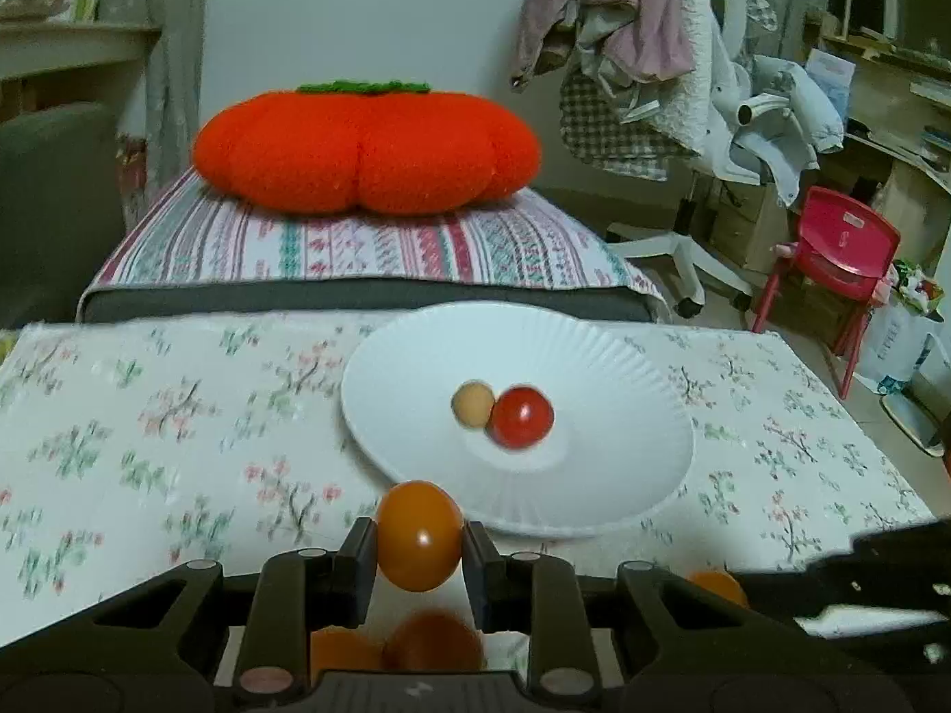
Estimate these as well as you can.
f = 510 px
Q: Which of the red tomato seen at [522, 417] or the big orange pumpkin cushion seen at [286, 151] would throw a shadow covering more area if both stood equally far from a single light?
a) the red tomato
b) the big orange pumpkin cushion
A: b) the big orange pumpkin cushion
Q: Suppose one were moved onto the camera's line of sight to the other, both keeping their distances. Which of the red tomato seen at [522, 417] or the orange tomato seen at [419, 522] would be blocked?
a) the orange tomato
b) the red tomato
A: b) the red tomato
